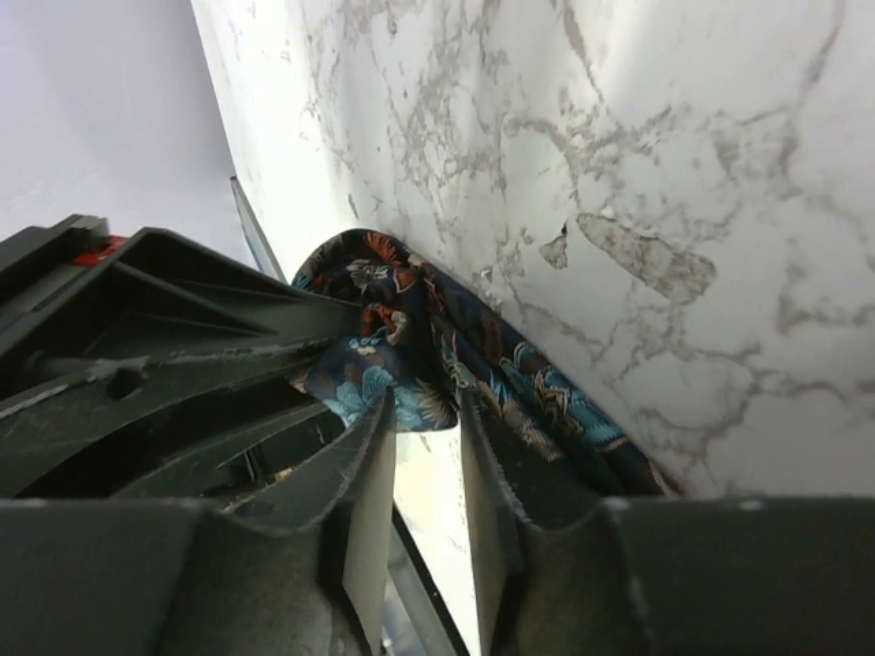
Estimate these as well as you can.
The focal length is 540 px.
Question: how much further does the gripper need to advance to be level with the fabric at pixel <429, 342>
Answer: 17mm

